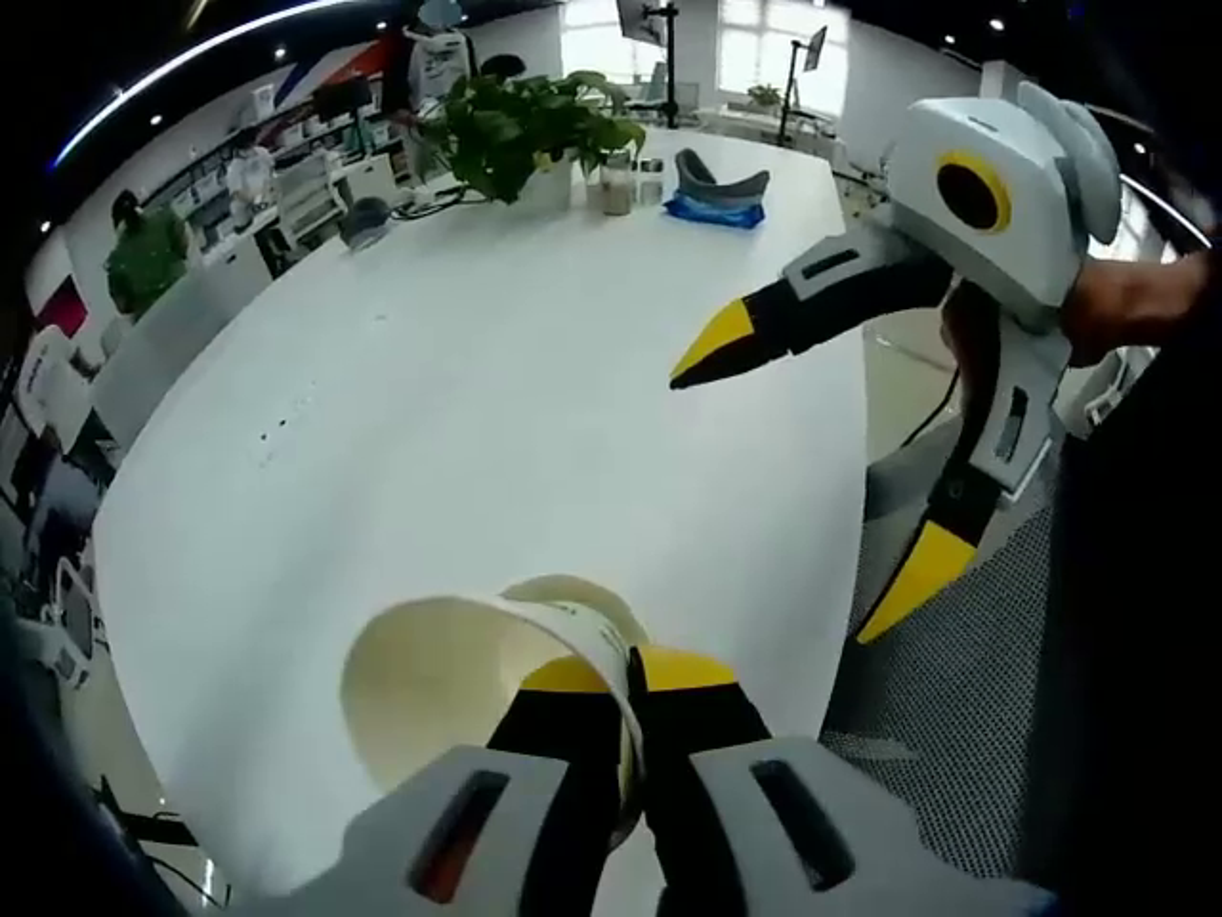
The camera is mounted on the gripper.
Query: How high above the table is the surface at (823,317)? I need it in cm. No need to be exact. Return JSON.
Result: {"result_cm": 18}
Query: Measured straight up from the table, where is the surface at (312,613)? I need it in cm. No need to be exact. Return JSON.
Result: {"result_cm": 0}
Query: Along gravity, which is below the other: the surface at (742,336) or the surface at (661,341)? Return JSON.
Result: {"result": "surface at (661,341)"}
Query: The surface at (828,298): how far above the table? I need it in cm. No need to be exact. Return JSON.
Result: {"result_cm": 19}
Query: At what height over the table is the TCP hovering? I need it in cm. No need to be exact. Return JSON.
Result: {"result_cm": 13}
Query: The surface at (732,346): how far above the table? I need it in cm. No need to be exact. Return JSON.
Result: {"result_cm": 16}
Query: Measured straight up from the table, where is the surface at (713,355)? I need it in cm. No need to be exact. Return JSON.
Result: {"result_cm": 15}
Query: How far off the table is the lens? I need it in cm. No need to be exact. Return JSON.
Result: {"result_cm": 27}
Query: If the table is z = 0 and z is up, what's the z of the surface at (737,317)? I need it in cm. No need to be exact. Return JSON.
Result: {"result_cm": 17}
